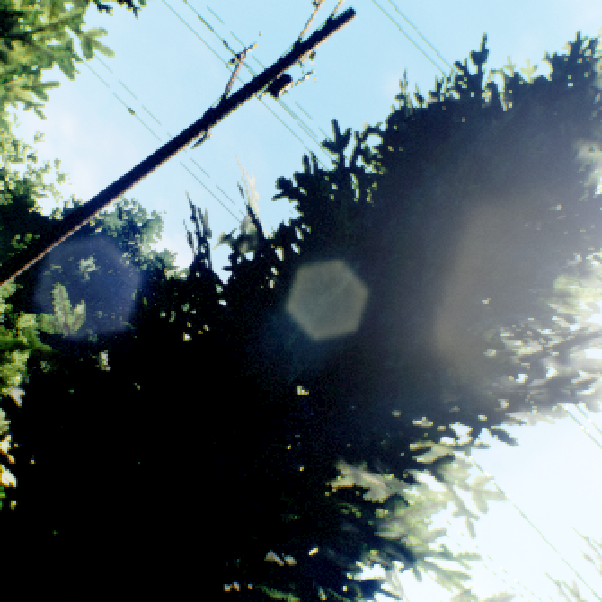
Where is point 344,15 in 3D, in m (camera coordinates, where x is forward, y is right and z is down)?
(9.69, 0.68, -4.76)

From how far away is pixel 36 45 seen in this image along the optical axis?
4701 mm

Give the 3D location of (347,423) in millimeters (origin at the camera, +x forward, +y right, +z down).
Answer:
(4464, 335, 926)

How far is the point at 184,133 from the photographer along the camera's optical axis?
8.01 m

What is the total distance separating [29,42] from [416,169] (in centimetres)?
371

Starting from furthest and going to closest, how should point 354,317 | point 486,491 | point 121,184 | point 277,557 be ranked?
point 121,184 → point 354,317 → point 486,491 → point 277,557

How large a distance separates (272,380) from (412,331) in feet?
4.02

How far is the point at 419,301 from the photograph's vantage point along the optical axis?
4.60 meters

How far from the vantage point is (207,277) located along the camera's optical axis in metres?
4.89

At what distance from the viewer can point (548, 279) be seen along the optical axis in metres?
5.30

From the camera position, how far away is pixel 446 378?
17.2 ft

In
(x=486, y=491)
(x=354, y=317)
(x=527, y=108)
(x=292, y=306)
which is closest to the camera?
(x=292, y=306)

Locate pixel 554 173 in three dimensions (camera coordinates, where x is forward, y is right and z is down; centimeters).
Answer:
(575, 234, -120)

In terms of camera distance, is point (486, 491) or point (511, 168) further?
point (511, 168)

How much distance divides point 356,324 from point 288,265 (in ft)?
2.45

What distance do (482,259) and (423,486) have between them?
1.89 metres

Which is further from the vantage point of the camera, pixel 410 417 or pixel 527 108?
pixel 527 108

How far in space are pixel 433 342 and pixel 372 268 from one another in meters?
0.76

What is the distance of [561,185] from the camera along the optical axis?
6.11 m

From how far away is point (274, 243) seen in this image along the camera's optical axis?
4753 mm

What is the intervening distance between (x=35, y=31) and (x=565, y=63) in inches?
189

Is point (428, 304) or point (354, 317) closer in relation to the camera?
point (428, 304)

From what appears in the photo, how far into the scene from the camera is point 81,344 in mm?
4813
